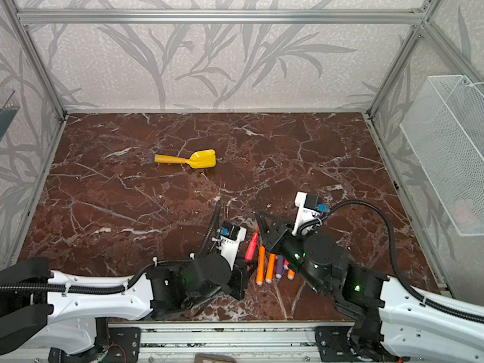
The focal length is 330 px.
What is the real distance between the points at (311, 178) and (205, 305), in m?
0.56
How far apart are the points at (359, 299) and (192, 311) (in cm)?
40.7
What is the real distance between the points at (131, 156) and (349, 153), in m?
0.74
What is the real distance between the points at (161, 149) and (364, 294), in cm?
74.2
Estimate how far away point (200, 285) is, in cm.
57.8
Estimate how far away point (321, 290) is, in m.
0.61
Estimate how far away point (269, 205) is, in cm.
99.1
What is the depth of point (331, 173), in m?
1.07
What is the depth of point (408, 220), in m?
0.97
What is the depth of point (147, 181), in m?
1.04
